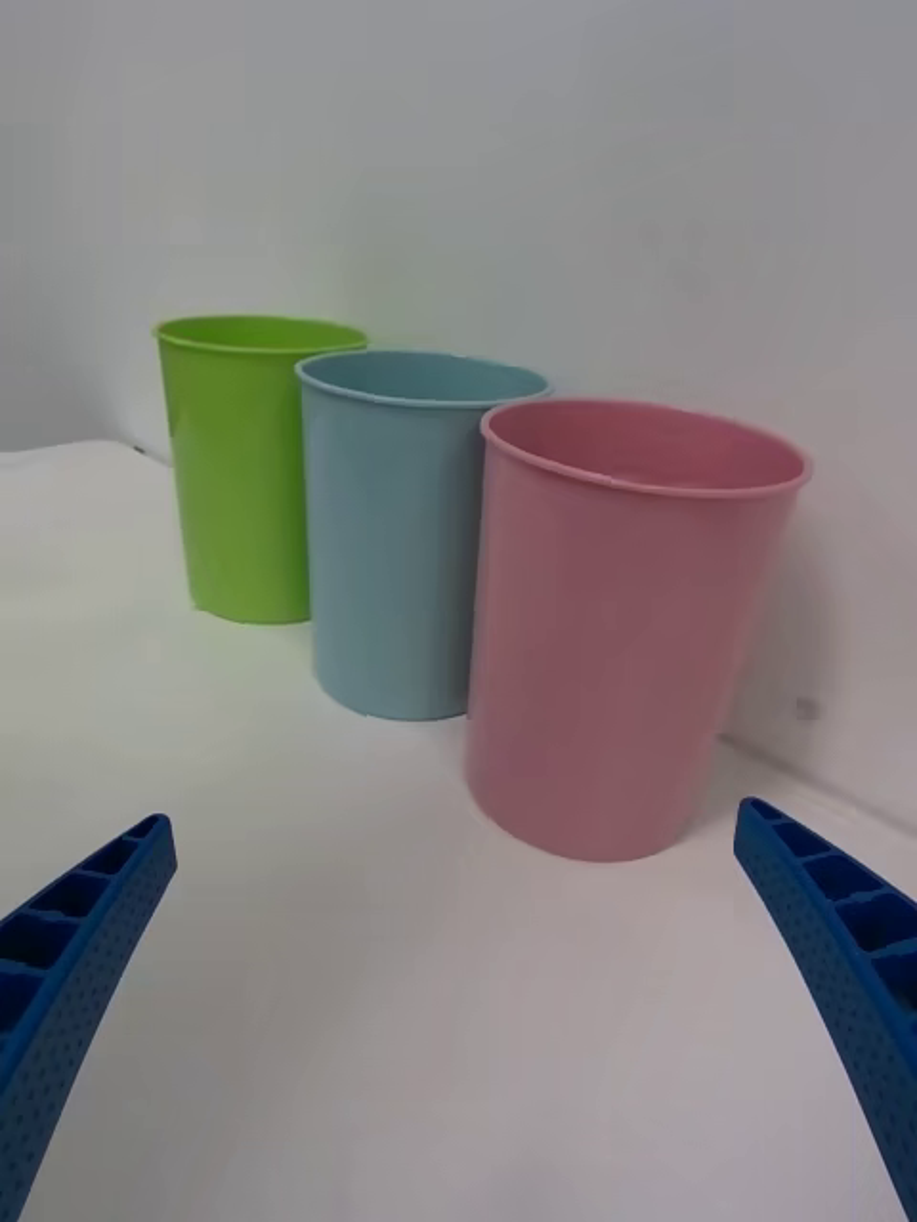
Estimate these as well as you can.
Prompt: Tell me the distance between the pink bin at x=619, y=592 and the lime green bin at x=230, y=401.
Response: 331 mm.

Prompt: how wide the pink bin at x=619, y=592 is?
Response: 139 mm.

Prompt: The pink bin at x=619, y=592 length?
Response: 264 mm.

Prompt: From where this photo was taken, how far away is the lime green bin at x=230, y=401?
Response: 531 mm.

